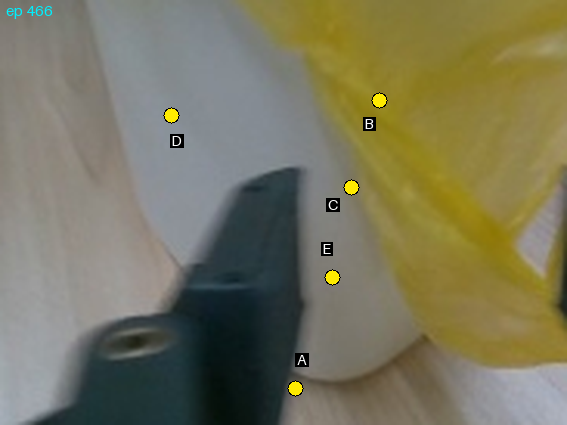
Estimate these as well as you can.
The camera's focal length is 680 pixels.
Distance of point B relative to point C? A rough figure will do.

2 cm

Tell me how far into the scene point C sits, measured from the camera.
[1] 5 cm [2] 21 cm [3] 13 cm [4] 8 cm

3

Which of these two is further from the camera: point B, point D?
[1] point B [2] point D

2

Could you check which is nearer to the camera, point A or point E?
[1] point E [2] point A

1

